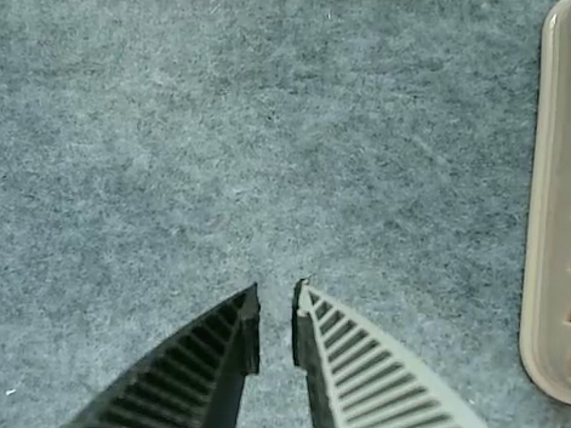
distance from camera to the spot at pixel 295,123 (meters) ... 0.202
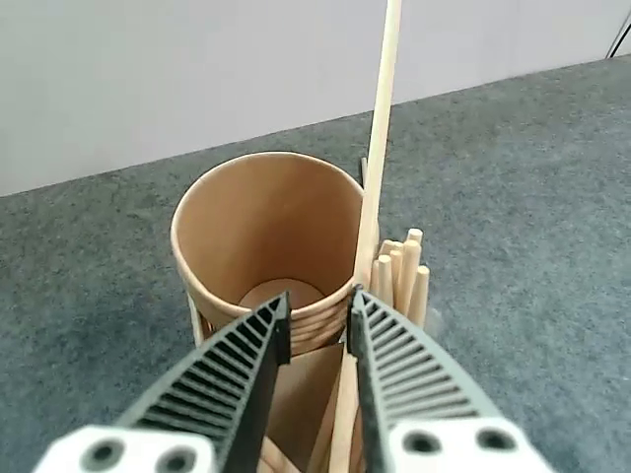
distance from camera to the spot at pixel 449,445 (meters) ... 0.073
